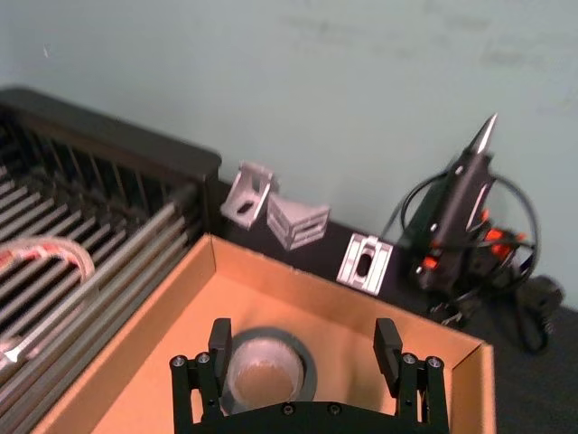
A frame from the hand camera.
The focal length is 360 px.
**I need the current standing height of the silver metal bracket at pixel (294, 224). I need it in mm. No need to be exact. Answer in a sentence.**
It stands 25 millimetres high.

